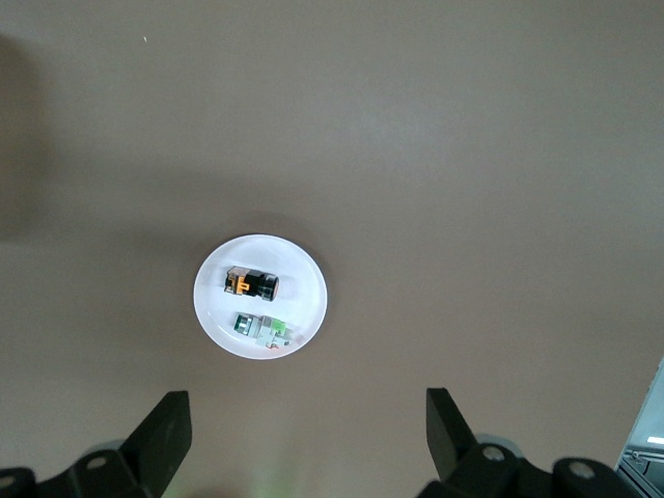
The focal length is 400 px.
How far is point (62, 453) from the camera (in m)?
0.61
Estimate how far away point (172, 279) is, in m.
0.56
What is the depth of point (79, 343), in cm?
57.1
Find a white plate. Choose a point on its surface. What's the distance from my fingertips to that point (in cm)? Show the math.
Where the fingertips would meet: at (308, 396), depth ≈ 16.4 cm
White plate: at (213, 305), depth ≈ 56.3 cm
Forward = object depth − fingertip depth = 56.3 − 16.4 = 39.9 cm
Right of the fingertips ≈ -15.9 cm
Down from the fingertips ≈ 1.7 cm
Distance = √(forward² + right² + down²) = √(39.9² + (-15.9)² + 1.7²) = 43.0 cm
